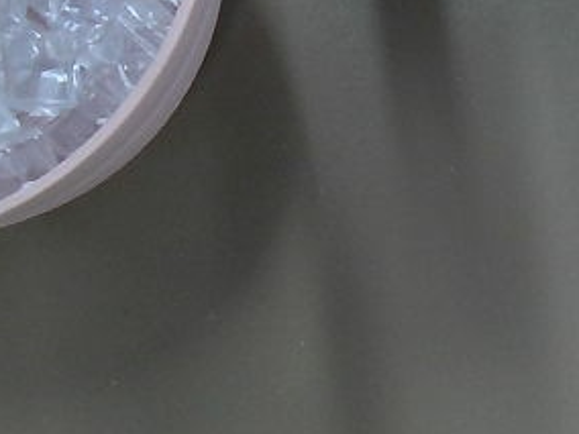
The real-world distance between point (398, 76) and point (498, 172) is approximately 5.2 cm.
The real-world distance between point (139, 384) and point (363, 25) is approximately 15.8 cm.
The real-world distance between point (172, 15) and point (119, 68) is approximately 2.3 cm.
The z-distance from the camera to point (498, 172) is 34.2 cm.
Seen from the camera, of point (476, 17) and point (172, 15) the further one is point (476, 17).
